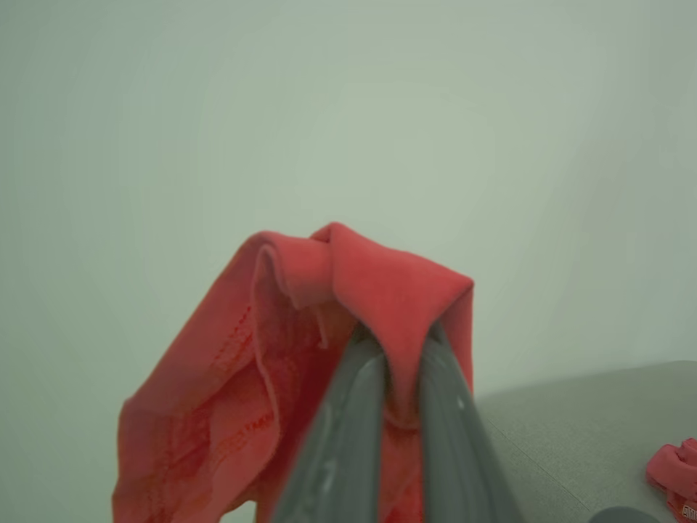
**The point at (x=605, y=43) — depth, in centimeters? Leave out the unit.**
59.5

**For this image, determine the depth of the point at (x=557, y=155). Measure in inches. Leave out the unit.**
25.1

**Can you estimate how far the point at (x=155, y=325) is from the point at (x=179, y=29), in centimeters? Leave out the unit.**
35.7

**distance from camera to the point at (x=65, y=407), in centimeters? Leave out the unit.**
48.4

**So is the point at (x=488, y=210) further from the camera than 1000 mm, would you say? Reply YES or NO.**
NO

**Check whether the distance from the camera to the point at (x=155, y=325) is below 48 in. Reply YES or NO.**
YES

